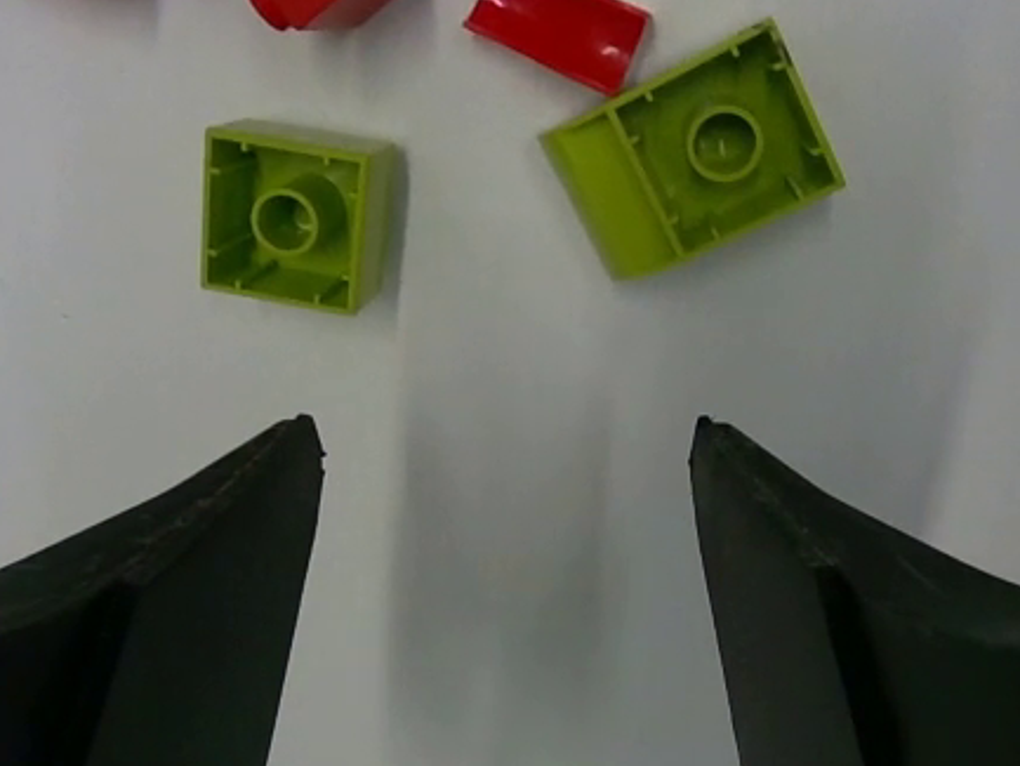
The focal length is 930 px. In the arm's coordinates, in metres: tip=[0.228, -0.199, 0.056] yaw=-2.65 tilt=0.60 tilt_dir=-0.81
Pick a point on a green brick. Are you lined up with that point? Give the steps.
Green brick: pixel (705, 152)
Going straight down, the gripper lands at: (554, 345)
Gap right in the image ~ 0.031 m
Gap up in the image ~ 0.043 m
Image right, in the arm's axes = (cos(yaw), sin(yaw)) = (cos(-2.65), sin(-2.65)) = (-0.882, -0.472)
Image up, in the arm's axes = (-sin(yaw), cos(yaw)) = (0.472, -0.882)
Move = gap right * image right + gap up * image up = 0.031 * (-0.882, -0.472) + 0.043 * (0.472, -0.882) = (-0.007, -0.053) m
Target = tip + move = (0.228, -0.199) + (-0.007, -0.053) = (0.221, -0.252) m
Distance to move = sqrt((-0.007)**2 + (-0.053)**2) = 0.053 m
Lined up (within 0.02 m)? 0.053 >= 0.02, so no
